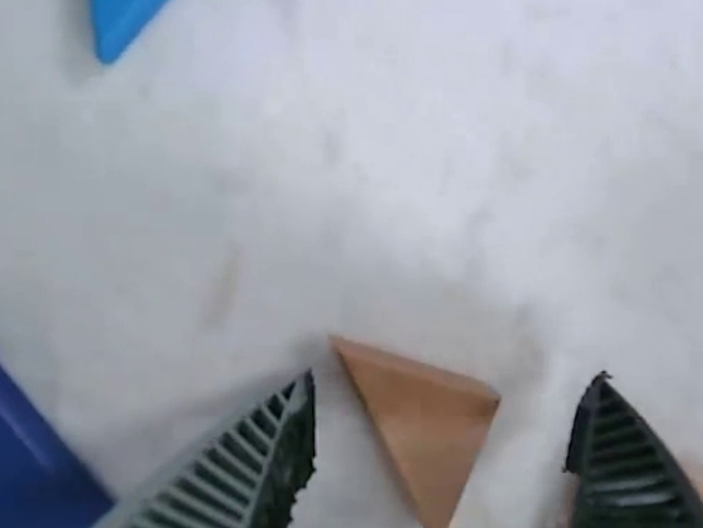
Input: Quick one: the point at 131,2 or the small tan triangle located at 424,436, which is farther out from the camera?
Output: small tan triangle located at 424,436
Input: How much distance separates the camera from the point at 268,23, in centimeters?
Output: 10.8
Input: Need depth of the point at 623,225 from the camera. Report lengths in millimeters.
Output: 127
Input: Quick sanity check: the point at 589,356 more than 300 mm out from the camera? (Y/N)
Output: N
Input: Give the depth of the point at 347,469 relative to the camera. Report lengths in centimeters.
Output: 12.3
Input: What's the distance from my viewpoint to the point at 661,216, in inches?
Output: 5.0
